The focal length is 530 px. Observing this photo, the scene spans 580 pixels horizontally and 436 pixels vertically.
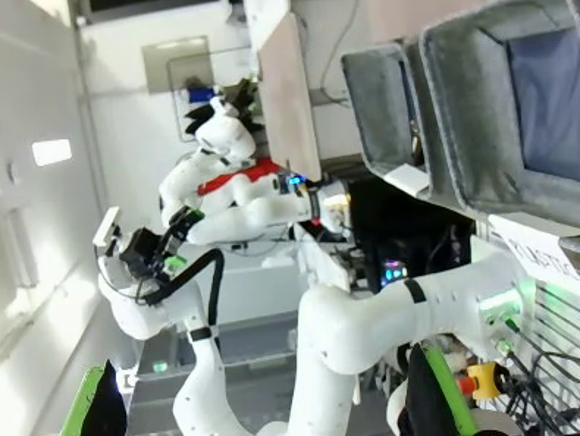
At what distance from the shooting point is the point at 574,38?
1.513 feet

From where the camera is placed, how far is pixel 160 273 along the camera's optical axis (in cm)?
93.2

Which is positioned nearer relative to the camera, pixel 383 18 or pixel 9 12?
pixel 383 18

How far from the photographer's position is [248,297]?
18.977 ft

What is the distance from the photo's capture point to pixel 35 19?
4.25 meters

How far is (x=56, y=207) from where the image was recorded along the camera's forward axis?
4086mm

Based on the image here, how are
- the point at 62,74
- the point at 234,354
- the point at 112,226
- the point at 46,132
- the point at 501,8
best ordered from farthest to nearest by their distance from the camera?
the point at 234,354, the point at 62,74, the point at 46,132, the point at 112,226, the point at 501,8

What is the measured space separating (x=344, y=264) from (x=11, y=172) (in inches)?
93.24

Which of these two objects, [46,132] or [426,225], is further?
[46,132]

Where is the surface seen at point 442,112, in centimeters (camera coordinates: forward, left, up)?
(61.3, -18.2, 12.6)

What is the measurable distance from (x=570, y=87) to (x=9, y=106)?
372.6cm

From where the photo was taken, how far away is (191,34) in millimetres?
5935

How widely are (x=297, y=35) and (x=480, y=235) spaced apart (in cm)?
110.0

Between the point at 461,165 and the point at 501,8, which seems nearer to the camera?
the point at 501,8

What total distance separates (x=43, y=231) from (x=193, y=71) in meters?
2.99

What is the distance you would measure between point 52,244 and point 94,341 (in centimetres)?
105.6

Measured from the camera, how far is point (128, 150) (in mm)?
5924

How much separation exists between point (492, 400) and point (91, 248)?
4.57 meters

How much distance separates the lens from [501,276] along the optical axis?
918 mm

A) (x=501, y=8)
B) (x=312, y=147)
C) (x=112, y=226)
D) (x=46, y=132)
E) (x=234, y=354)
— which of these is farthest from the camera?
(x=234, y=354)

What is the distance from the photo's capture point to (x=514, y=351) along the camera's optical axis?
0.88m

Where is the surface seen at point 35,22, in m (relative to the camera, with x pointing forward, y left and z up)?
(4.229, 2.240, 1.788)

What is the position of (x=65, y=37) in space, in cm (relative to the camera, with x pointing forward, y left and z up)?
(528.3, 241.1, 200.5)
